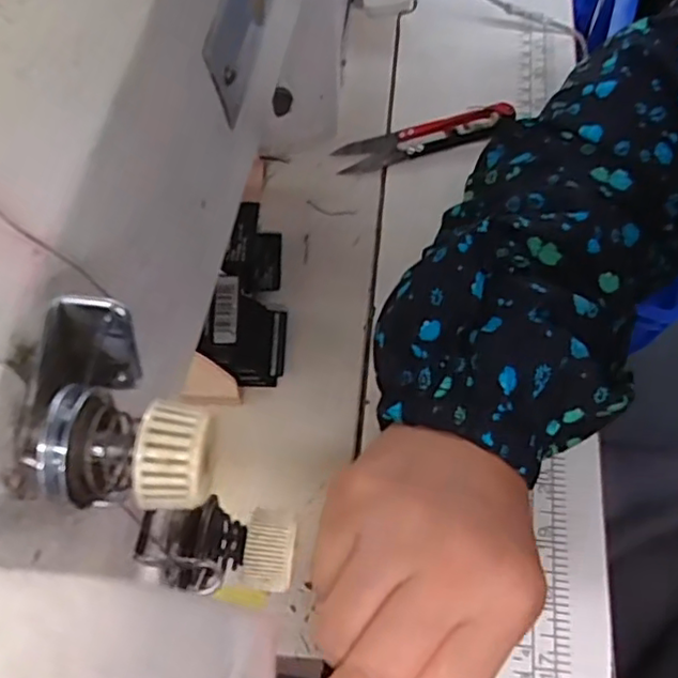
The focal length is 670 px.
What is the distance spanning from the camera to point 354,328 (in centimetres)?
33.8

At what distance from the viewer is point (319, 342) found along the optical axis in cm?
33.4

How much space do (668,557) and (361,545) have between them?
0.296m

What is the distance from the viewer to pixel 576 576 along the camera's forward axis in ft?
0.942

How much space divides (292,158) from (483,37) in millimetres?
160

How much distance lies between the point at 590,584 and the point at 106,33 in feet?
0.899

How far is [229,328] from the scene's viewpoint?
293 mm

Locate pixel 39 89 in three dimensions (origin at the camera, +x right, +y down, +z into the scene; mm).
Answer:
(-49, -41, 110)

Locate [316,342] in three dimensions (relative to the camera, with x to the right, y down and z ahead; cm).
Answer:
(-1.1, 0.2, 33.3)

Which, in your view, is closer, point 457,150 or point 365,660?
point 365,660

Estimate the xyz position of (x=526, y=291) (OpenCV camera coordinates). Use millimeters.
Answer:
(74, -19, 263)

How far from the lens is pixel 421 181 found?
15.00 inches

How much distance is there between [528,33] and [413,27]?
0.238 feet

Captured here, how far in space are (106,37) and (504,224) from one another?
0.599ft

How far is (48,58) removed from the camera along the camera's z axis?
0.112 meters

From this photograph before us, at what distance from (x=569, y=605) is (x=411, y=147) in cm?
24.8

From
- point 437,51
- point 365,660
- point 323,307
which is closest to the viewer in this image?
point 365,660

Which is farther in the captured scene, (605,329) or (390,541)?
(605,329)

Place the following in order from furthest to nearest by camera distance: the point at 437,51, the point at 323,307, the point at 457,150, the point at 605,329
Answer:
the point at 437,51 → the point at 457,150 → the point at 323,307 → the point at 605,329

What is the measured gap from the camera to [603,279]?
0.949 ft

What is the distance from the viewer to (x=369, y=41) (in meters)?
0.401

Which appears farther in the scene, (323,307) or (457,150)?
(457,150)

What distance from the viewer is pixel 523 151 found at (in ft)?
1.041
